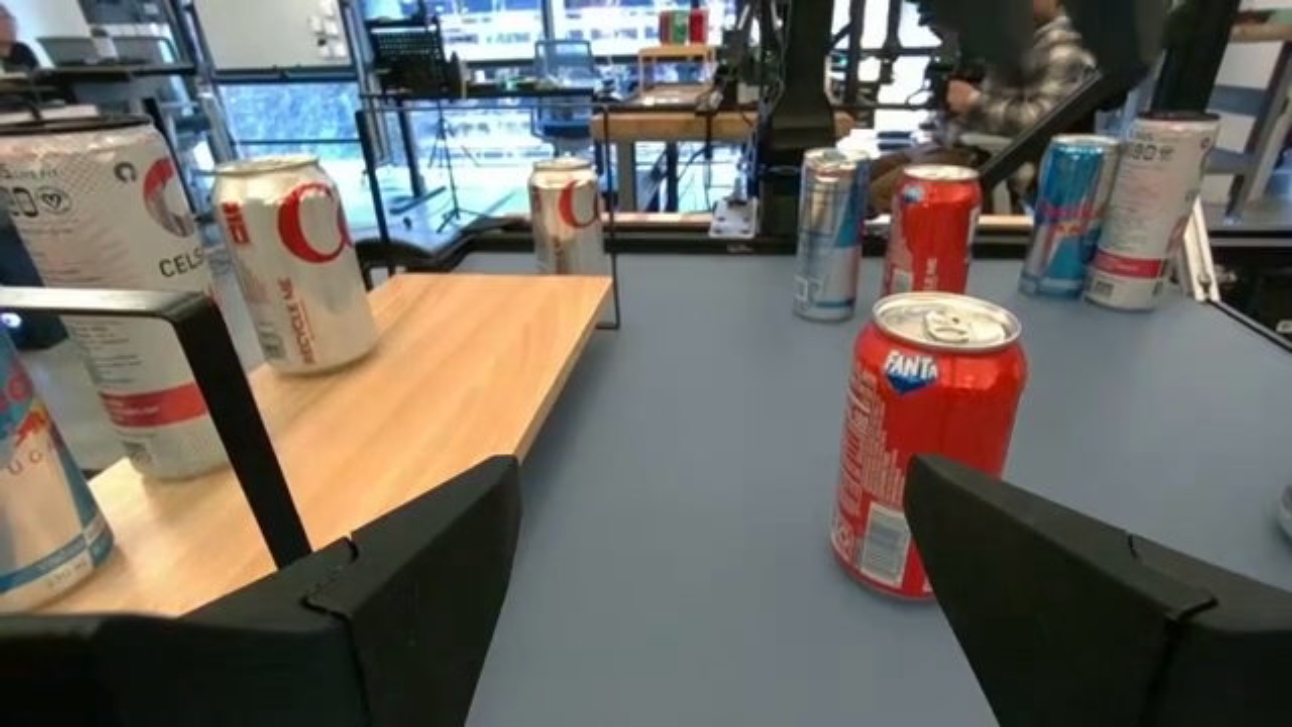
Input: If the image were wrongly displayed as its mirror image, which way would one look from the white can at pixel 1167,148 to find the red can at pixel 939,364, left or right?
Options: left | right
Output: right
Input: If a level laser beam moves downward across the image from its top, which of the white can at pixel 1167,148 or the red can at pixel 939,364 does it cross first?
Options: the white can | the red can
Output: the white can
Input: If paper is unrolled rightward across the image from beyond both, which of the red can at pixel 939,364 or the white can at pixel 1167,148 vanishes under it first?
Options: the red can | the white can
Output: the red can
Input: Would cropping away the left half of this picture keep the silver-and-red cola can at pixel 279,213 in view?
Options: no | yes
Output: no
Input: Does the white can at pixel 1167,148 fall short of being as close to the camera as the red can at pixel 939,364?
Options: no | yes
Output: yes
